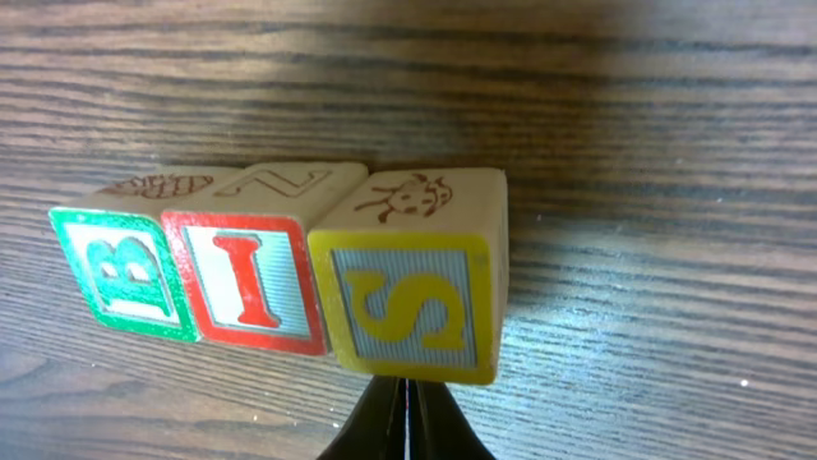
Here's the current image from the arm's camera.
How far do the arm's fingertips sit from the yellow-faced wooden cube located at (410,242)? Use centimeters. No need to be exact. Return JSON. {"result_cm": 5}
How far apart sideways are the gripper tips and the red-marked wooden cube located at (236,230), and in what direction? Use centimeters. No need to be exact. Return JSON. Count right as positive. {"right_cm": -3}
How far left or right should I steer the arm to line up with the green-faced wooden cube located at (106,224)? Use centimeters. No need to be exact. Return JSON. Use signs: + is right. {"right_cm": -6}
